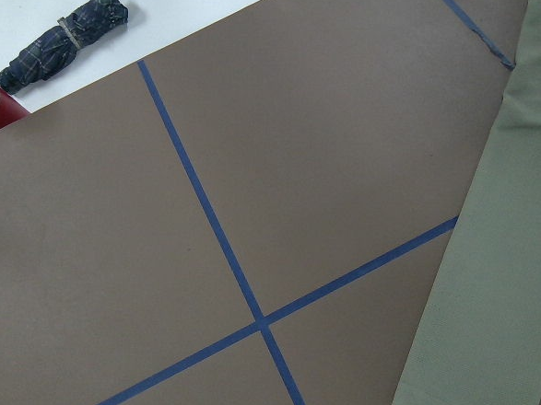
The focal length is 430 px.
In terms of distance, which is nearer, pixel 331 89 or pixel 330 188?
pixel 330 188

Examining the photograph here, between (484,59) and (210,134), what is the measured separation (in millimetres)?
352

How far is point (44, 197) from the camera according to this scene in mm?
550

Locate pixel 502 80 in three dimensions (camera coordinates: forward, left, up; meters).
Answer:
(0.512, -0.279, 0.147)

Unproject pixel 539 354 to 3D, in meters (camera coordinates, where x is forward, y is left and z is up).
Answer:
(0.405, -0.259, -0.147)

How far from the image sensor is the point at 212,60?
0.587 m

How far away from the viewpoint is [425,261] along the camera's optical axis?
453 millimetres

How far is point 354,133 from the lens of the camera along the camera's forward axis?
518 mm

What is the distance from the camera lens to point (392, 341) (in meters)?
0.430

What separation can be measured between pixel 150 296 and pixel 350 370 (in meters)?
0.231

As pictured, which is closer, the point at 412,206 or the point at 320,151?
the point at 412,206

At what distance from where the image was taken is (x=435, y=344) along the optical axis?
422 millimetres

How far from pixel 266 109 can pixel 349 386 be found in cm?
33.6

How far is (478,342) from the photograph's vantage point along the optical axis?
1.367 feet

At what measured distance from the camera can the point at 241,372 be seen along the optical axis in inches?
17.33

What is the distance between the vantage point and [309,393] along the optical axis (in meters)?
0.424

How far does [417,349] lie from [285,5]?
1.560ft

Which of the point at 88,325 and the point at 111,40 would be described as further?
the point at 111,40

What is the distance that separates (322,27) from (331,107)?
0.412 feet

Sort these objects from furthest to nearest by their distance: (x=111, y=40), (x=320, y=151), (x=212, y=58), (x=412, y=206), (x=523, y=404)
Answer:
(x=111, y=40) > (x=212, y=58) > (x=320, y=151) > (x=412, y=206) > (x=523, y=404)

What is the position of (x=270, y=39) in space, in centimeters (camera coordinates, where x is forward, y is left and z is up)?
(58.5, 0.0, 22.2)

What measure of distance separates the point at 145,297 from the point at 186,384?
0.347 ft

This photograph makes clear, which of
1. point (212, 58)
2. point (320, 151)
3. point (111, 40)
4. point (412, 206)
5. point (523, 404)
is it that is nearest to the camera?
point (523, 404)
